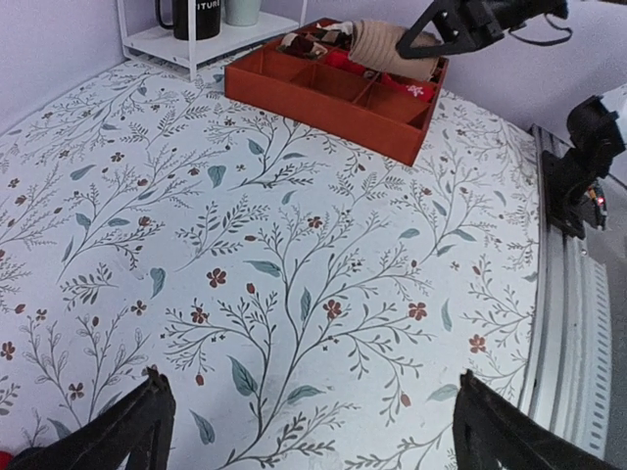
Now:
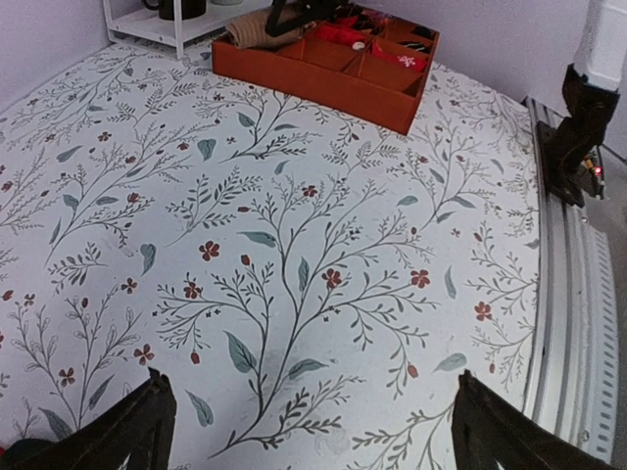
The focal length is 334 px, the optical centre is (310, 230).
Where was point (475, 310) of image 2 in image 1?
[470, 343]
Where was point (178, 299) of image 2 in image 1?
[185, 323]
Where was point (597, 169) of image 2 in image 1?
[600, 199]
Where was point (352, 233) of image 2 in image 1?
[354, 265]
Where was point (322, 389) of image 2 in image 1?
[319, 414]
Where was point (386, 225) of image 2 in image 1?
[387, 258]
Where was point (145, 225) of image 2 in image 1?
[155, 249]
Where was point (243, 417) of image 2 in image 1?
[243, 437]
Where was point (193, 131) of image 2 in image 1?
[204, 157]
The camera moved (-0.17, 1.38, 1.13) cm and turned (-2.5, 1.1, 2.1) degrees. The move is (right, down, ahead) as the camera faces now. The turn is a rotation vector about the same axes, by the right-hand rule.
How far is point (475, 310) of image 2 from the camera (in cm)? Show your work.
Same point in image 1: (470, 343)
Lens distortion: too large to triangulate
Estimated depth ≈ 24.7 cm
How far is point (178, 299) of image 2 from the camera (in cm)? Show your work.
Same point in image 1: (185, 323)
Lens distortion: too large to triangulate
Estimated depth ≈ 22.2 cm
